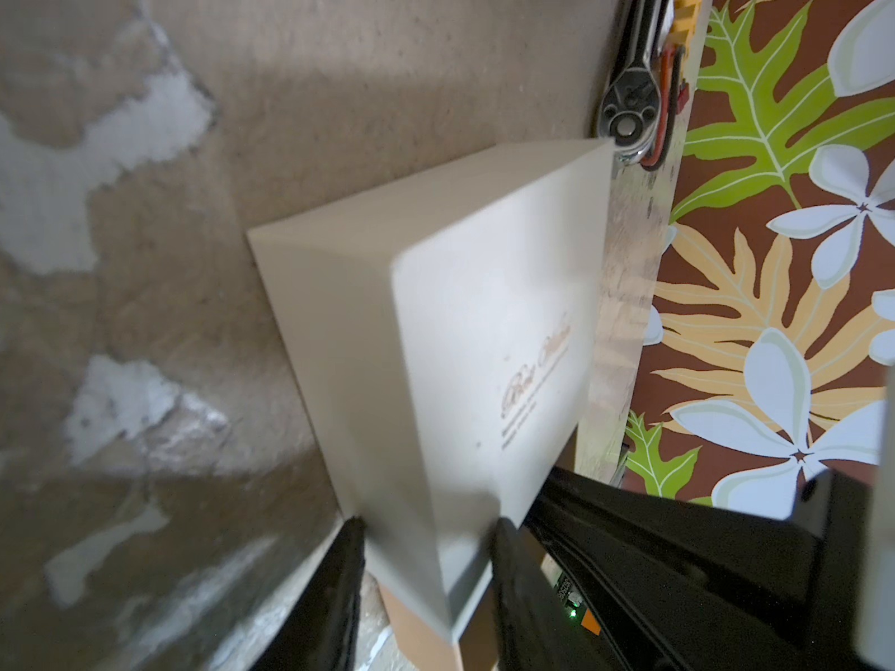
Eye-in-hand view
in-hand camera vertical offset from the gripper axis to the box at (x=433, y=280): up: 7.0 centimetres
